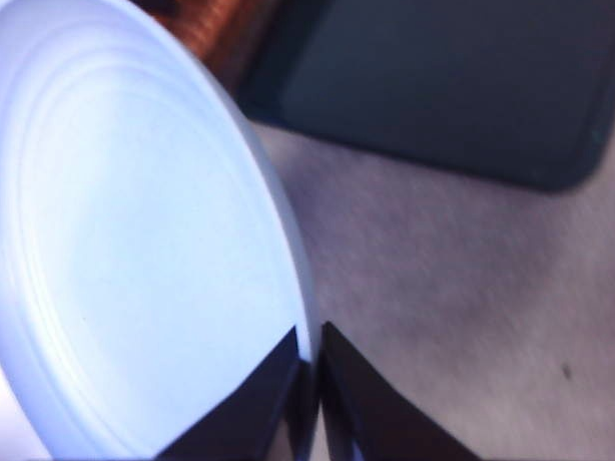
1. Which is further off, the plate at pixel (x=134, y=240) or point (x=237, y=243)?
The plate at pixel (x=134, y=240).
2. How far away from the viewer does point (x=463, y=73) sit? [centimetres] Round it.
Approx. 31 cm.
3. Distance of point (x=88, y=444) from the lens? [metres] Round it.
Approx. 0.20 m.
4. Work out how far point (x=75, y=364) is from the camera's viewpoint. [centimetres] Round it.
Approx. 21 cm.
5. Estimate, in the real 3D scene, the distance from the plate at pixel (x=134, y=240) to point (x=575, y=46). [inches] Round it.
Approx. 11 in.
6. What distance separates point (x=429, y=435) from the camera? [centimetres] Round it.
Approx. 7 cm.
